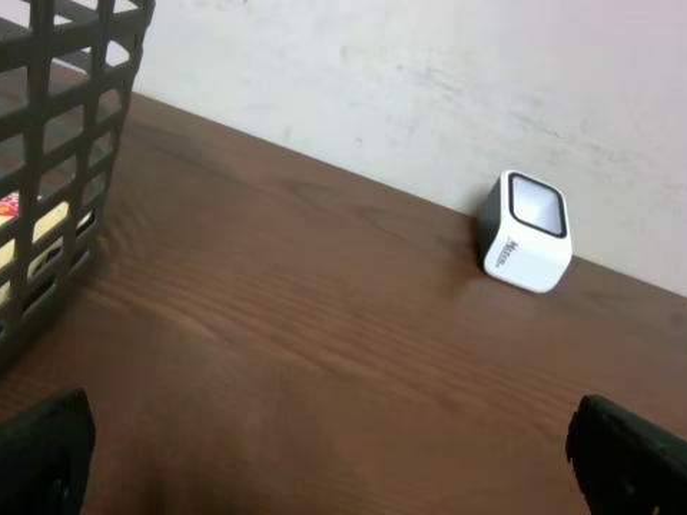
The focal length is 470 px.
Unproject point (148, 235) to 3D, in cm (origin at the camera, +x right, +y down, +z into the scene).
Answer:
(-15.4, -1.7, 36.5)

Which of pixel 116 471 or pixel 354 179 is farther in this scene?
pixel 354 179

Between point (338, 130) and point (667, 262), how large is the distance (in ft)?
1.646

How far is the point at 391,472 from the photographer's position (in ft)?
0.902

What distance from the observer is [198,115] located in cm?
58.2

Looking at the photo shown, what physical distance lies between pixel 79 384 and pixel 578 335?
0.453 meters

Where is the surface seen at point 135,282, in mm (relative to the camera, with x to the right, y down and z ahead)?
(-145, 17, 322)

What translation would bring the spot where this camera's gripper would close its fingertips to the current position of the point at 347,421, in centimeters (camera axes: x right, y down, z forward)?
(0.3, 7.0, 19.9)

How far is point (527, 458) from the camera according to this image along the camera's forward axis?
32.3cm

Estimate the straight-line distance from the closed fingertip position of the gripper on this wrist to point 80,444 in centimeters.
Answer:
5.0

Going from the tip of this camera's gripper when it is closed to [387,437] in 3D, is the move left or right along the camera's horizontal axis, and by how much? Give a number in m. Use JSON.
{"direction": "right", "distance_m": 0.029}

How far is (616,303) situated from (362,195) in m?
0.345

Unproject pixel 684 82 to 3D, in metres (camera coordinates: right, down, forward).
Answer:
(0.392, -0.202, 0.529)

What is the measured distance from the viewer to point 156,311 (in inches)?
12.15

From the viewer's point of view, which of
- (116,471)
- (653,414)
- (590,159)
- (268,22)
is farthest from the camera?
(590,159)

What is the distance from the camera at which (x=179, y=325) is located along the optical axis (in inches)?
12.07

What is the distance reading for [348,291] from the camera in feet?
1.319

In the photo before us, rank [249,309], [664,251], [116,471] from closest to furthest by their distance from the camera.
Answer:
[116,471] → [249,309] → [664,251]

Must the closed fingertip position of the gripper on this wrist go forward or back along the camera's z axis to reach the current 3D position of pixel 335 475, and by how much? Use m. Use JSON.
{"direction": "forward", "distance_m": 0.167}

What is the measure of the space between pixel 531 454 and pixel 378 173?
0.387 meters

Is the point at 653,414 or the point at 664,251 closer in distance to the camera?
the point at 653,414

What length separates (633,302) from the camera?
0.596 metres

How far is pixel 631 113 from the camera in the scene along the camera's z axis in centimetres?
55.1

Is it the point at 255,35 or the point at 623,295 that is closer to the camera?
the point at 255,35

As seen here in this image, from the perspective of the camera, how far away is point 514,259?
0.498 meters

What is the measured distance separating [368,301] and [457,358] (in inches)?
3.43

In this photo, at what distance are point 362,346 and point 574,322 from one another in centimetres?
27.6
